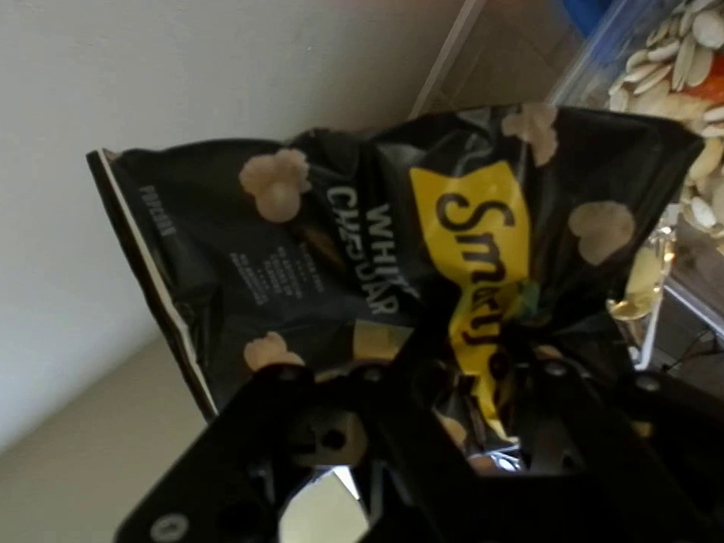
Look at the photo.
- depth order point column 419, row 391 vs point column 99, row 464 - farther: Point column 99, row 464.
- point column 462, row 237-to-point column 102, row 327 depth gap: 1.01 m.
- depth of point column 117, row 84: 0.64 m.
- depth to point column 348, row 121: 1.22 m.
